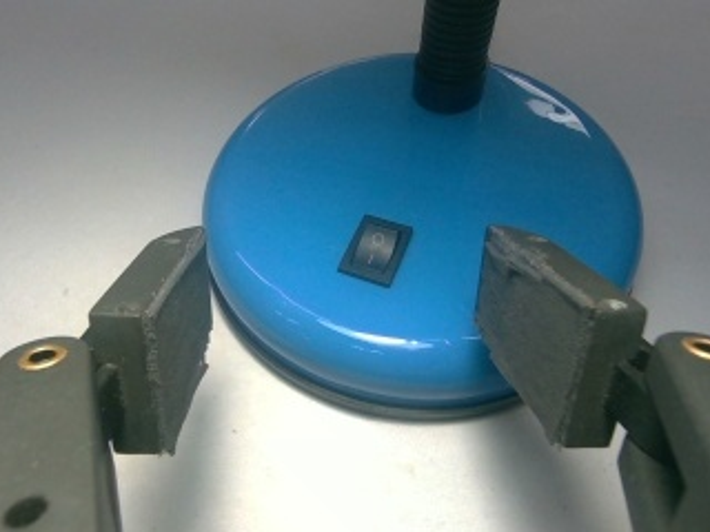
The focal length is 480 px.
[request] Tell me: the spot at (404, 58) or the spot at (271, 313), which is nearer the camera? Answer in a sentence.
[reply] That would be the spot at (271, 313).
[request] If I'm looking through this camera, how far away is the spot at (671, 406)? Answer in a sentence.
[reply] The camera is 6.6 cm from the spot at (671, 406).
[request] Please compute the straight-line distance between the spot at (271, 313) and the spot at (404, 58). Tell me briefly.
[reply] Close to 11.8 cm.
